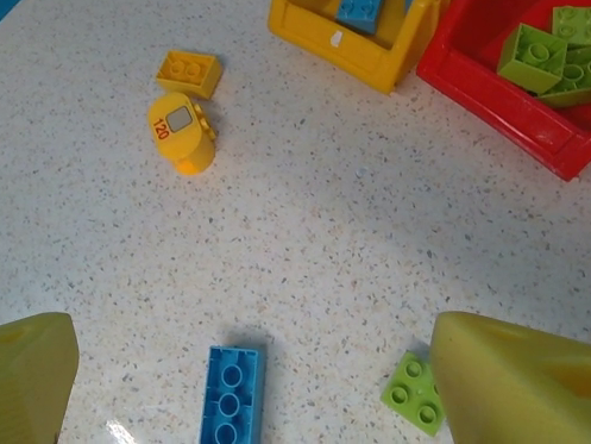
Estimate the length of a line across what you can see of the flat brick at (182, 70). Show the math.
True span ≈ 5.3 cm
Opposite edges: (162, 65), (219, 80)
Span in the image = √((219 − 162)² + (80 − 65)²) = 59 px
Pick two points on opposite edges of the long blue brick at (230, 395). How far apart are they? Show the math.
True span ≈ 3.5 cm
Opposite edges: (204, 394), (261, 397)
Span in the image = √((261 − 204)² + (397 − 394)²) = 57 px
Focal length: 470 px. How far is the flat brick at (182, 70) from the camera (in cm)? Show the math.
Distance from the camera = focal length × true span / span in the image = 470 × 5.3 / 59 = 42.2 cm
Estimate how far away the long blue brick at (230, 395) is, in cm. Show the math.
Distance from the camera = focal length × true span / span in the image = 470 × 3.5 / 57 = 28.9 cm
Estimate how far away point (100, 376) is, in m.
0.326
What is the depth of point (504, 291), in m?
0.279
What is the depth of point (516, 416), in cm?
6.6
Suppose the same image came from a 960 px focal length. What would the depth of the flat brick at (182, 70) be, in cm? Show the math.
Distance from the camera = focal length × true span / span in the image = 960 × 5.3 / 59 = 86.2 cm
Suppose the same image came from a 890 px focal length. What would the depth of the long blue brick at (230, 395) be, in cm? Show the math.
Distance from the camera = focal length × true span / span in the image = 890 × 3.5 / 57 = 54.6 cm
